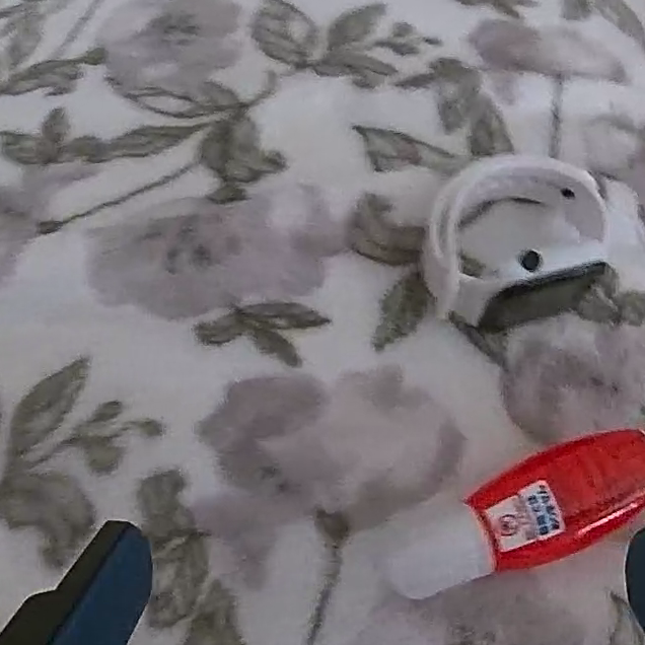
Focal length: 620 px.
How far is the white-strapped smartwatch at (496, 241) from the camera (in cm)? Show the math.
True size ≈ 5.0 cm
Edge pixels: (425, 236), (605, 250)
Size in pixels = sqrt((605 - 425)^2 + (250 - 236)^2) = 181 px
Distance = focal length * true size / size in pixels = 620 * 5.0 / 181 = 17.1 cm
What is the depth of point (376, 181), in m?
0.191
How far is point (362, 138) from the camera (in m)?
0.209
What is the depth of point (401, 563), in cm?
14.5
